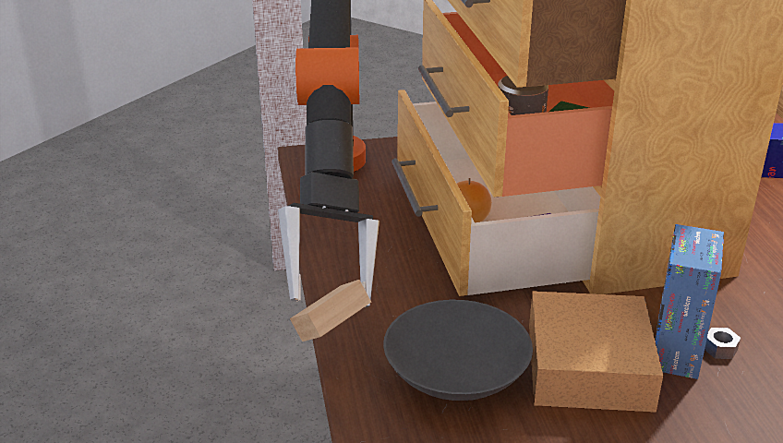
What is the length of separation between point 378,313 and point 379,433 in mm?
231

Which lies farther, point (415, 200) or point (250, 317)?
point (250, 317)

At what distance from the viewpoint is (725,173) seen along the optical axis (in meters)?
1.294

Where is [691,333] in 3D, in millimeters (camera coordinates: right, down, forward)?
(365, 137, 1174)

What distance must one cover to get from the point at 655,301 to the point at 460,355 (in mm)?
305

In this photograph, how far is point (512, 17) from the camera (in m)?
1.165

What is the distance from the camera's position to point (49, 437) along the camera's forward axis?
233.2cm

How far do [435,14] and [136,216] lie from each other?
199.9cm

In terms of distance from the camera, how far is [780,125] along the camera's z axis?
1.650 m

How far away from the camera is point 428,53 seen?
1.519m

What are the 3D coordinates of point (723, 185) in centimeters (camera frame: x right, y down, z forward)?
(44.8, -4.9, 130.3)

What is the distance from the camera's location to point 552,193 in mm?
1569

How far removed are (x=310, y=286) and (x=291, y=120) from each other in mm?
1365

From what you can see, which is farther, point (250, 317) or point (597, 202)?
point (250, 317)

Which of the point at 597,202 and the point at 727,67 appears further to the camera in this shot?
the point at 597,202

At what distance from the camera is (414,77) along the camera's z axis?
4190 mm

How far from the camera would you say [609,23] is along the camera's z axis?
45.83 inches
